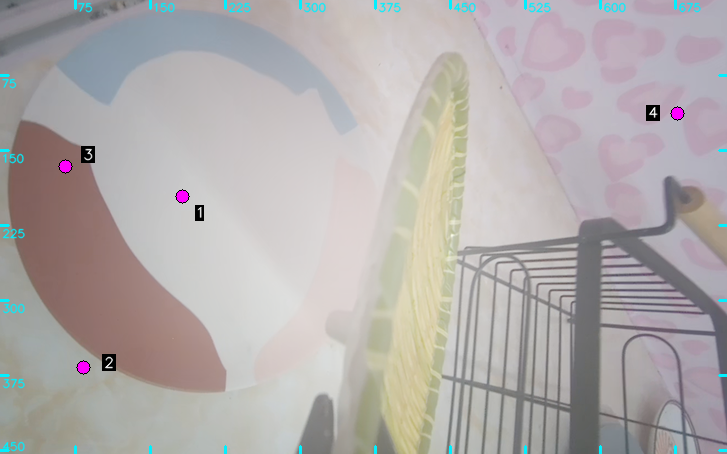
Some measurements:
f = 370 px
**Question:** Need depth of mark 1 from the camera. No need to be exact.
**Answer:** 24 centimeters

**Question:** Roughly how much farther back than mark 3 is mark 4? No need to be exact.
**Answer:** 26 centimeters

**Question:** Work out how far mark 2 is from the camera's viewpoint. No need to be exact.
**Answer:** 20 centimeters

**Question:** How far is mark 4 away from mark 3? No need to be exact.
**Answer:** 62 centimeters

